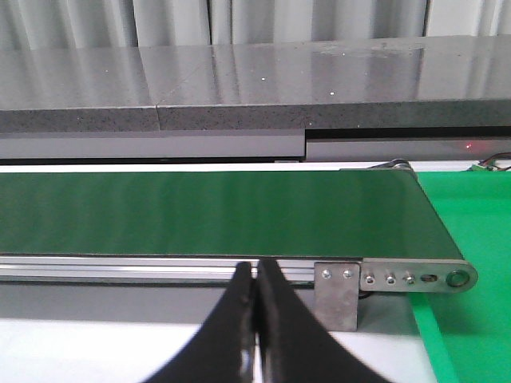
[request] Would you say the metal bracket at pixel <336, 291> is wider than 0.8 inches?
[reply] Yes.
[request] How far away does the metal bracket at pixel <336, 291> sit from the point where this was shot? Round it.
[reply] 12 inches.
